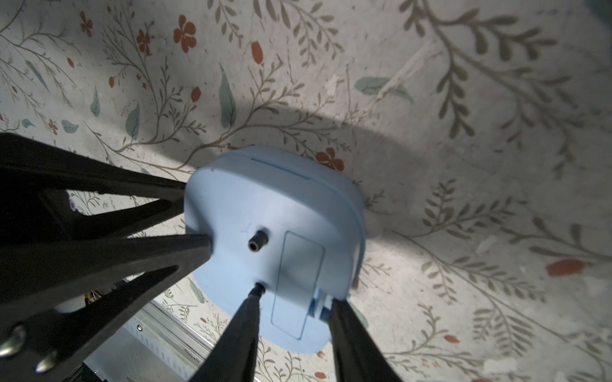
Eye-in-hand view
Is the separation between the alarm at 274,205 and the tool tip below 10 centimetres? yes
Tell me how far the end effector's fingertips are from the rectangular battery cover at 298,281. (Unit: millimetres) 13 millimetres
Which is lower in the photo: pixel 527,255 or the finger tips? the finger tips
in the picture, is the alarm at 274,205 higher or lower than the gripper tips higher
